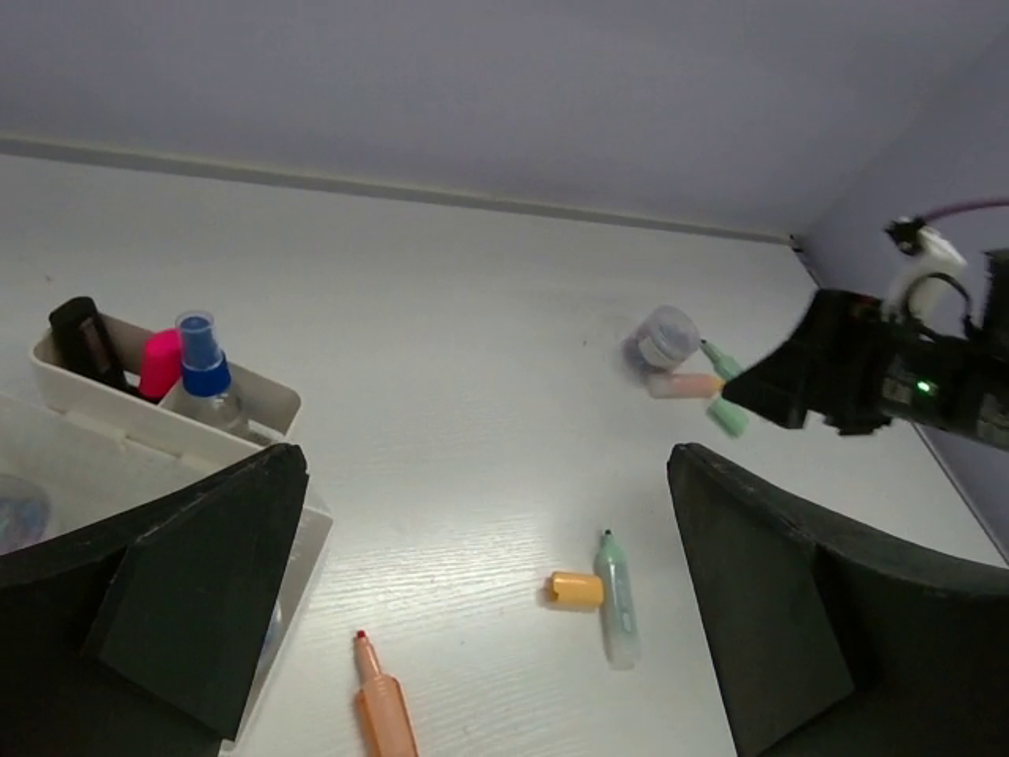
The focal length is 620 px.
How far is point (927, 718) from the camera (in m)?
0.063
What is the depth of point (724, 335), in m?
0.732
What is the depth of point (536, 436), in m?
0.544
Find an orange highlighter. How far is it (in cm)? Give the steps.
Position in the image: (380, 701)
Endpoints: (357, 701), (401, 690)
Apparent span = sqrt((401 - 357)^2 + (701 - 690)^2) = 45 px
Actual span: about 2.7 cm
Distance = focal length * actual span / apparent span = 620 * 2.7 / 45 = 37.2 cm
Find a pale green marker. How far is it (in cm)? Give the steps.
Position in the image: (621, 639)
Endpoints: (605, 532), (626, 669)
Apparent span = sqrt((626 - 605)^2 + (669 - 532)^2) = 139 px
Actual span: about 10.3 cm
Distance = focal length * actual span / apparent span = 620 * 10.3 / 139 = 45.9 cm
